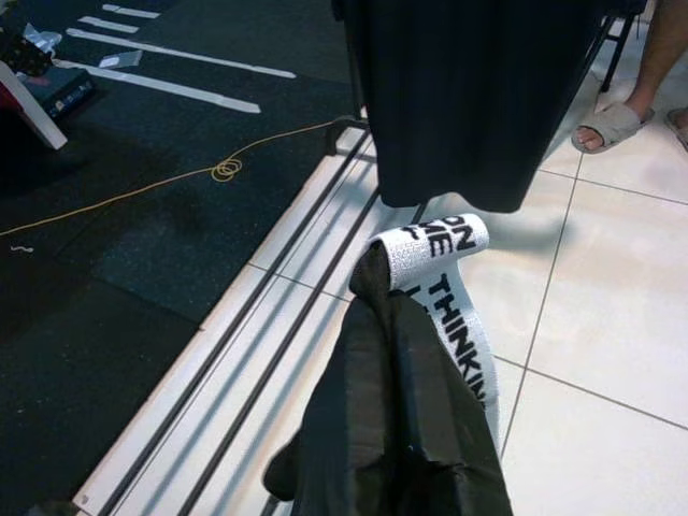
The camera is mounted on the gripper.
**Give the depth of the point at (173, 246) relative to the camera. Tell me briefly.**
Around 40.8 inches.

**Can you tell how far the white lettered strap seen at (457, 324) is from the camera? Tell me briefly.**
5.3 inches from the camera.

**Has the point at (10, 232) got more than 74 inches of space between it and the camera? (yes/no)**
no

**What is the direct line distance between the white lettered strap seen at (457, 324) and the point at (206, 99)? Answer in a sentence.**
The distance is about 56.5 inches.

**How much more remote from the camera is the point at (608, 99) than the point at (668, 44)? Tell me briefly.**
About 8.5 inches further away.

